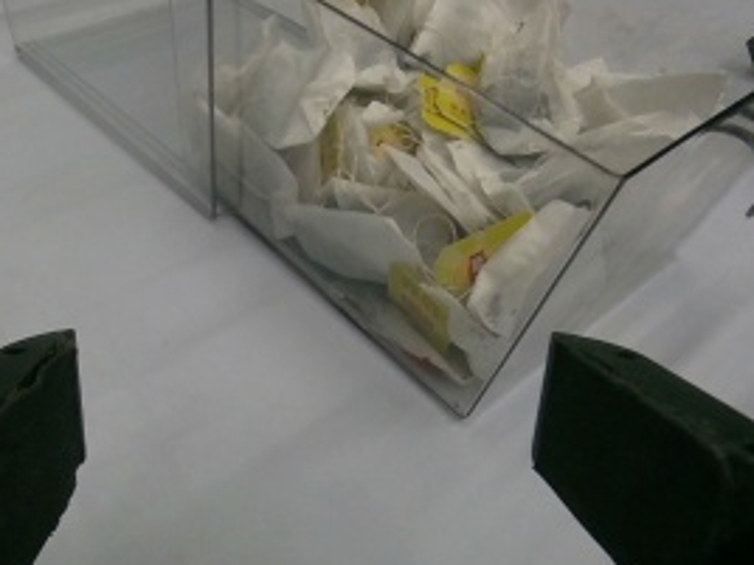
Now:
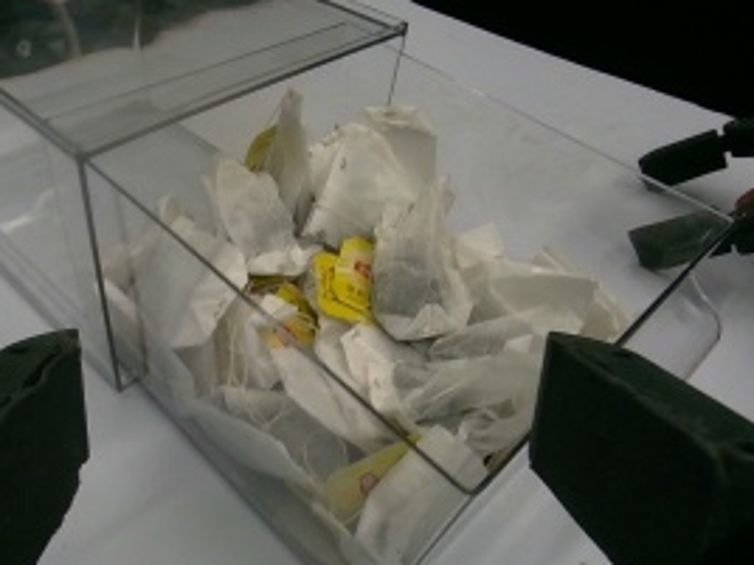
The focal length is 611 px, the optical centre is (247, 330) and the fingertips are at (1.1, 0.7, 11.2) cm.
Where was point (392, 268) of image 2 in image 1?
[501, 81]
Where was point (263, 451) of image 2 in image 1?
[370, 236]
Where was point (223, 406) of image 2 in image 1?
[330, 201]
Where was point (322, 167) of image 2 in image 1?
out of view
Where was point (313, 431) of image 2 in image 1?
[423, 217]
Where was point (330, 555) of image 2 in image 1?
[429, 349]
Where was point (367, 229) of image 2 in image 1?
[471, 55]
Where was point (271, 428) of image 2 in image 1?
[381, 213]
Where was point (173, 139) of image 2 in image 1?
out of view
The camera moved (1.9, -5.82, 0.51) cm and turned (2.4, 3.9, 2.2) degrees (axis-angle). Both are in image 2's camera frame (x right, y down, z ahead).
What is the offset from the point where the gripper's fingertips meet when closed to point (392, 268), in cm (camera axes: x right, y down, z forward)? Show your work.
In image 1: (501, 81)
Lens distortion: small
Without the rotation = (501, 81) rotated by (-2.4, -3.9, -2.2) degrees = (441, 108)
Parallax in y = 108 - 268 = -160 px
Pixels from centre = 108 - 330 = -222 px
Depth = (focal length * move down - pixels from centre * move ahead) / parallax = (611 * (-5.82) - (-222) * 0.51) / (-160) = (-3556.02 - (-113.22)) / (-160) = -3442.8 / (-160) = 21.5 cm
Right of the camera = (x - centre x) * depth / focal length = (392 - 247) * 21.5 / 611 = 5.1 cm
Down from the camera = (y - centre y) * depth / focal length = (268 - 330) * 21.5 / 611 = -2.2 cm
Offset = (right, down, depth) - fingertips = (5.1, -2.2, 21.5) - (1.1, 0.7, 11.2) = (4.0, -2.9, 10.3) cm
Would closing now pinch that exact spot? no
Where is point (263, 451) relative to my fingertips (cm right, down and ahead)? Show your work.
In image 1: (370, 236)
Lens distortion: small
Without the rotation = (370, 236) rotated by (-2.4, -3.9, -2.2) degrees = (324, 259)
Parallax in y = 259 - 451 = -192 px
Pixels from centre = 259 - 330 = -71 px
Depth = (focal length * move down - pixels from centre * move ahead) / parallax = (611 * (-5.82) - (-71) * 0.51) / (-192) = (-3556.02 - (-36.21)) / (-192) = -3519.81 / (-192) = 18.3 cm
Right of the camera = (x - centre x) * depth / focal length = (263 - 247) * 18.3 / 611 = 0.5 cm
Down from the camera = (y - centre y) * depth / focal length = (451 - 330) * 18.3 / 611 = 3.6 cm
Offset = (right, down, depth) - fingertips = (0.5, 3.6, 18.3) - (1.1, 0.7, 11.2) = (-0.6, 2.9, 7.1) cm
Would closing now pinch that exact spot? no
